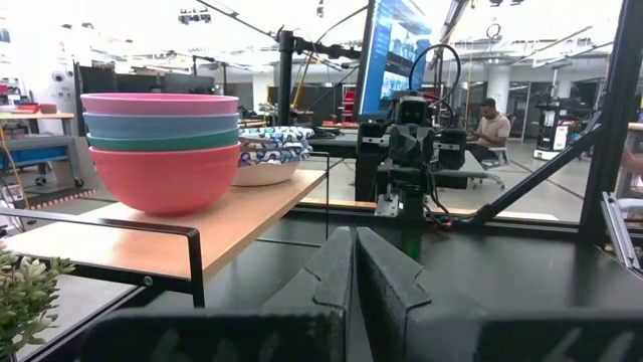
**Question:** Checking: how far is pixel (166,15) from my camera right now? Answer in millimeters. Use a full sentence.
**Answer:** The camera sees pixel (166,15) at a depth of 4219 millimeters.

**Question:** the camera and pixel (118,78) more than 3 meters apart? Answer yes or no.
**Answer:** Yes.

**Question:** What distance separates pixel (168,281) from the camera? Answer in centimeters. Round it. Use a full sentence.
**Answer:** Looking through the camera, pixel (168,281) is about 22 centimeters away.

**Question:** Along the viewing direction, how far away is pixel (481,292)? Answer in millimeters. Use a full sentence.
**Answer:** From the lens, pixel (481,292) is about 469 millimeters away.

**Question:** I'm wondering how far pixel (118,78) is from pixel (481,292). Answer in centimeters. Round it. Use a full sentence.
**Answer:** The segment joining pixel (481,292) and pixel (118,78) has a length of 482 centimeters.

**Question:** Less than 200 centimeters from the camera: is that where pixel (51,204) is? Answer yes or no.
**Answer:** No.

